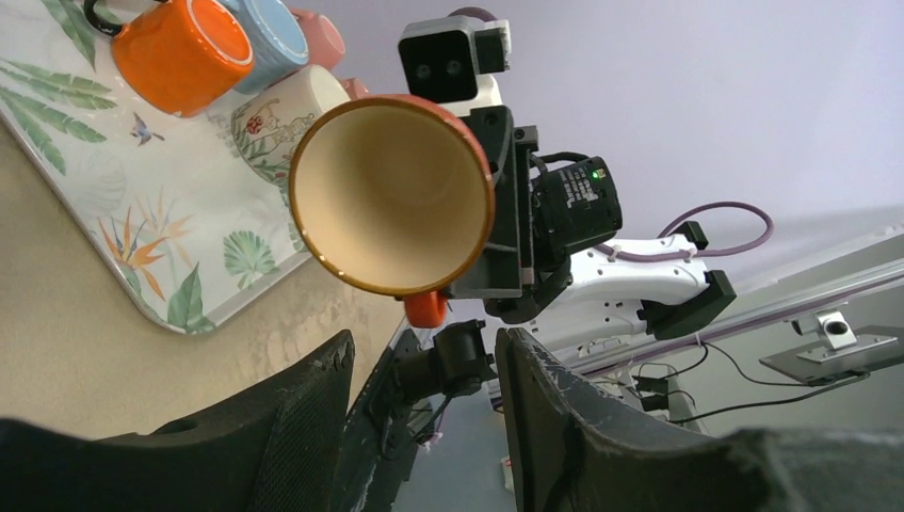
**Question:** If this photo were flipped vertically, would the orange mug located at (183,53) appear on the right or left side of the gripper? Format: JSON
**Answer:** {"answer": "left"}

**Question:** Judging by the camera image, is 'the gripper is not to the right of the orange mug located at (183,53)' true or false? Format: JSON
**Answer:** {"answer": "false"}

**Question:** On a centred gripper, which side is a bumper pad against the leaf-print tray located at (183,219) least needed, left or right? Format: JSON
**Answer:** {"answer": "right"}

